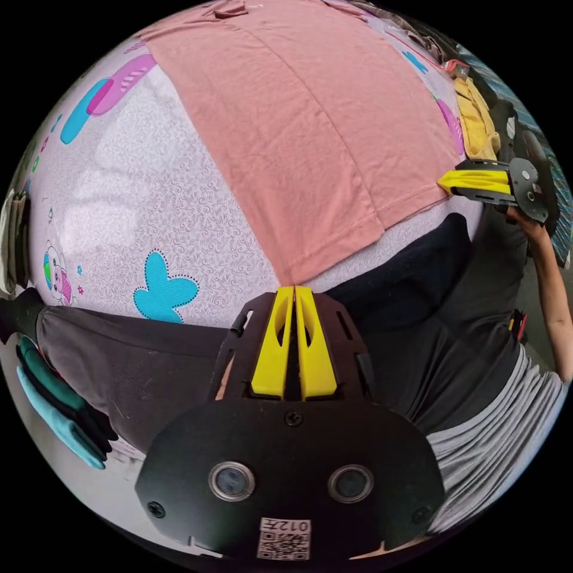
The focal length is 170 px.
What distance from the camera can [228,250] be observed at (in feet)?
0.555

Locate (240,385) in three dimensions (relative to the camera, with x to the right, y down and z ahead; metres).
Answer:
(-0.020, 0.039, 0.061)

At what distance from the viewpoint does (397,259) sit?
0.194m

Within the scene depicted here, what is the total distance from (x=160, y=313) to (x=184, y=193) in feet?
0.483

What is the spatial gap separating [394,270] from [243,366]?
0.681 ft

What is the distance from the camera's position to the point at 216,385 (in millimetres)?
62

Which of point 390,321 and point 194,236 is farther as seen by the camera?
point 390,321

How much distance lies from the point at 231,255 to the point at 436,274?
310 mm

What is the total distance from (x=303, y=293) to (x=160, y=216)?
0.171m

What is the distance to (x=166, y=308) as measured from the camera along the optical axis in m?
0.177

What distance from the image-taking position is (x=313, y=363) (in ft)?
0.234

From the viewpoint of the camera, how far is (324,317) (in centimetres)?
9.6

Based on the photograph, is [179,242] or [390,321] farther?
[390,321]

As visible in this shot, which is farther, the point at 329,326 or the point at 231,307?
the point at 231,307

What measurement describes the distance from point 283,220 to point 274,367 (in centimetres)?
14.7

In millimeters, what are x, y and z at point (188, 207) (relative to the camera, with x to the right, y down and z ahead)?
(-106, -86, 143)

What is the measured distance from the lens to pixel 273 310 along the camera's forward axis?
100 millimetres

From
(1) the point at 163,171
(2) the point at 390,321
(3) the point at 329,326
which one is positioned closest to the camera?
(3) the point at 329,326

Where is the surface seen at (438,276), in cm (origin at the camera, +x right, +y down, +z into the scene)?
(25.3, -2.4, 22.0)

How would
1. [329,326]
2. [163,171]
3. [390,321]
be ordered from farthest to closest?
[390,321] > [163,171] > [329,326]

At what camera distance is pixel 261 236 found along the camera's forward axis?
17.0cm

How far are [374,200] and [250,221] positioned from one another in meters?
0.153

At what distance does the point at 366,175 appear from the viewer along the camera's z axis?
0.532 feet
